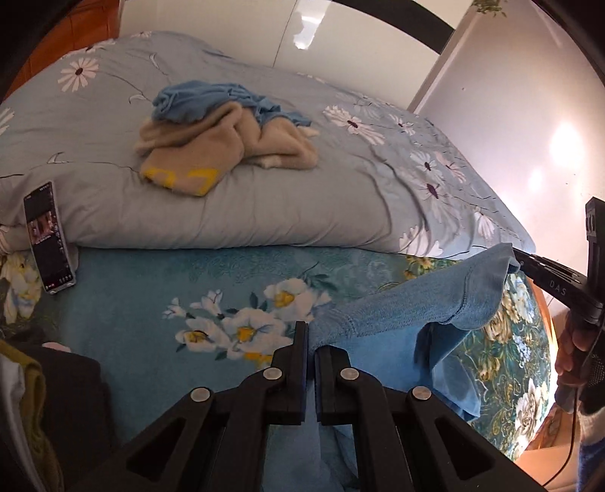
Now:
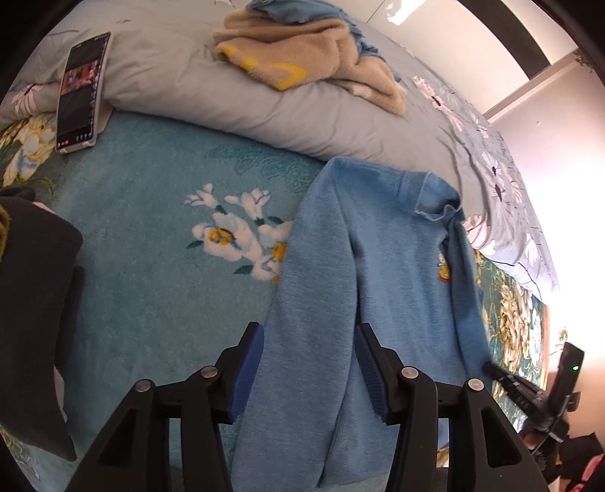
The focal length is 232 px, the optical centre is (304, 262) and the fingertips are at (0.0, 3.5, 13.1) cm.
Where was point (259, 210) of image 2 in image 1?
[218, 308]
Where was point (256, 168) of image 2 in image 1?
[205, 273]
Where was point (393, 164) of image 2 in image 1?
[313, 226]
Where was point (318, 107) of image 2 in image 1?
[236, 200]
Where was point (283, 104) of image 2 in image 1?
[208, 210]
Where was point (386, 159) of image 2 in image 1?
[305, 225]
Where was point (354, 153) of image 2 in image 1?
[277, 230]
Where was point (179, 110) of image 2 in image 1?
[131, 241]
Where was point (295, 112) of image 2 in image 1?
[218, 215]
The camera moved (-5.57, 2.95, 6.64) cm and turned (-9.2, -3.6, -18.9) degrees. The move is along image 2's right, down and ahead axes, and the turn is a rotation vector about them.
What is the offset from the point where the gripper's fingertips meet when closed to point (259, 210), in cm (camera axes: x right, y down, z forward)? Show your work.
Same point in image 1: (218, 308)
Lens distortion: too large to triangulate
Estimated depth ≈ 23.4 cm
Right of the camera ≈ -4.7 cm
Down from the camera ≈ -5.4 cm
Offset = (right, down, depth) - fingertips = (-4.7, -5.4, 23.4) - (0.0, 3.5, 13.1) = (-4.7, -8.9, 10.3) cm
If I closed now, would that point be between the fingertips? no
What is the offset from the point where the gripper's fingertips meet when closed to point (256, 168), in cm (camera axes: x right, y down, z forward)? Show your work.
Same point in image 1: (205, 273)
Lens distortion: too large to triangulate
Estimated depth ≈ 24.5 cm
Right of the camera ≈ -5.4 cm
Down from the camera ≈ -10.7 cm
Offset = (right, down, depth) - fingertips = (-5.4, -10.7, 24.5) - (0.0, 3.5, 13.1) = (-5.4, -14.2, 11.4) cm
If I closed now, would that point be between the fingertips? no
